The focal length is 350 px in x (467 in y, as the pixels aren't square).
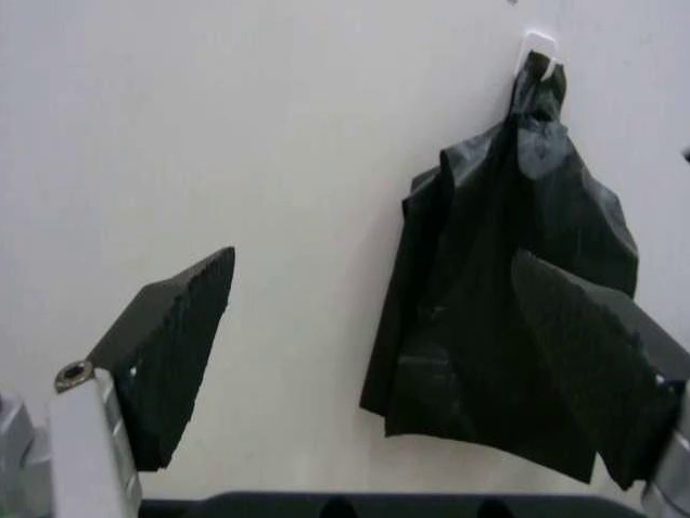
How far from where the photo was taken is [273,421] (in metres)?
0.55

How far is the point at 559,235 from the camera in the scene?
473 millimetres

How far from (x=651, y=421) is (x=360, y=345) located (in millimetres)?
480

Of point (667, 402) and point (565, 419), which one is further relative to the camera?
point (565, 419)

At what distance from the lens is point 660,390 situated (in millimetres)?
72

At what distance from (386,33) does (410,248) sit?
208 mm

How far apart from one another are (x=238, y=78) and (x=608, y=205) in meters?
0.50

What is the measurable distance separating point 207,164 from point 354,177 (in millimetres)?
192

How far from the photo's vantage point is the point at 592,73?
504 mm

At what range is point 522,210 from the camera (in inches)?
18.42

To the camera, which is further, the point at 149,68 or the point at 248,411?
the point at 248,411

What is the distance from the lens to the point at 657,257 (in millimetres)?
595

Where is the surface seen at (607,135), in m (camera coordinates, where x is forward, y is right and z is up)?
(0.529, 0.396, 0.140)

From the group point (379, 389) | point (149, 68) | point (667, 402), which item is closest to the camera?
point (667, 402)

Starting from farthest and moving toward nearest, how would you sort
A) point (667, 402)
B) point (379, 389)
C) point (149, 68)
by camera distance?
point (379, 389), point (149, 68), point (667, 402)

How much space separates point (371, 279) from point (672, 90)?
19.62 inches

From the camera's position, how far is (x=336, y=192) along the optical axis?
485 millimetres

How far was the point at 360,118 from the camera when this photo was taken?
46.8 cm

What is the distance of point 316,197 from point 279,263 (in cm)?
8.7

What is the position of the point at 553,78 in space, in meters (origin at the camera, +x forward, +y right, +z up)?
(0.458, 0.273, 0.176)

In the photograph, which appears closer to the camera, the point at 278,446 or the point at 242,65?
the point at 242,65

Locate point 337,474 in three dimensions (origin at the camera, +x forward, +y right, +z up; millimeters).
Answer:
(598, -11, -275)

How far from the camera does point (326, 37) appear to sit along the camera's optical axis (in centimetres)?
43.8
